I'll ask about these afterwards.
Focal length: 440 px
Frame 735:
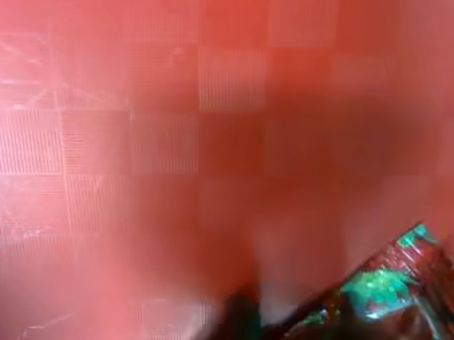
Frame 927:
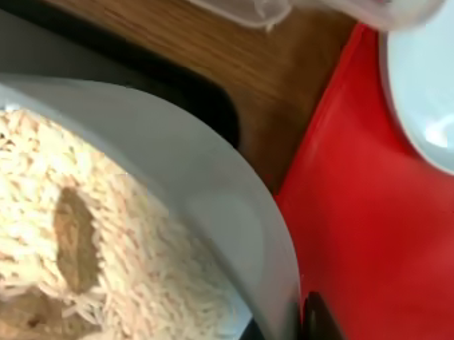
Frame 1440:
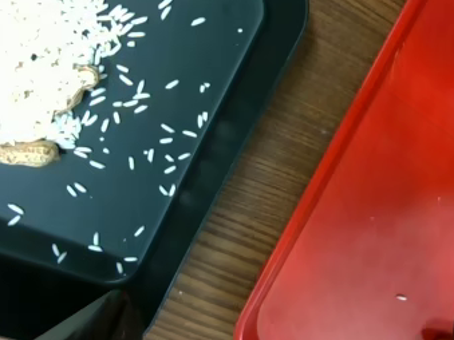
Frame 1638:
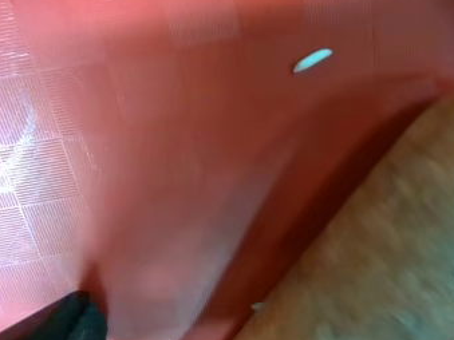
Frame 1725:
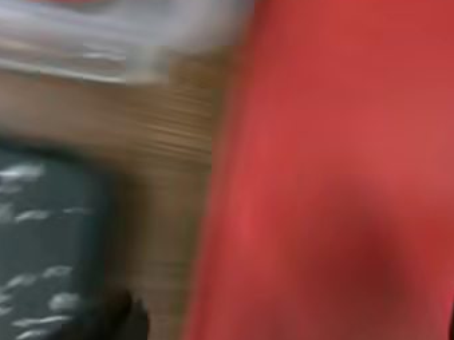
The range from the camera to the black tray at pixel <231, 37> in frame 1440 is 19.8cm.
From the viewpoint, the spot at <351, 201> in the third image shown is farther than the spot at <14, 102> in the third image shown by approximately 3.7cm.
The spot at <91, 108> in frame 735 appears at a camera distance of 8.4cm.
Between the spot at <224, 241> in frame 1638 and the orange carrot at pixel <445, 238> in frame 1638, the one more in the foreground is the orange carrot at pixel <445, 238> in frame 1638.
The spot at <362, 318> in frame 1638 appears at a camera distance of 7.8cm.
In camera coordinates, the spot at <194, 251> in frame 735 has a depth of 9.4cm.
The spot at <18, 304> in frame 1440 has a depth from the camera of 20.8cm.
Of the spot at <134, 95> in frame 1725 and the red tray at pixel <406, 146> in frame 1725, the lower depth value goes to the spot at <134, 95> in frame 1725.
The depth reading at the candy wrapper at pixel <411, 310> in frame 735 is 8.6cm.
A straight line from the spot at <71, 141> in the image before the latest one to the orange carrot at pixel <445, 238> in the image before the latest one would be 7.2cm long.
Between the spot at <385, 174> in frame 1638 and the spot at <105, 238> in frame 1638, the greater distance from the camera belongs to the spot at <105, 238> in frame 1638.
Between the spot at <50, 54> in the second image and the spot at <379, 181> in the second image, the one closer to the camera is the spot at <50, 54> in the second image.
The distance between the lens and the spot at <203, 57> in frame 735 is 8.1cm.
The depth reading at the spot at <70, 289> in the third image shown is 22.6cm.
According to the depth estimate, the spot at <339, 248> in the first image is 9.4cm from the camera.
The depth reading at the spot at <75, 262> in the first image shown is 9.5cm.
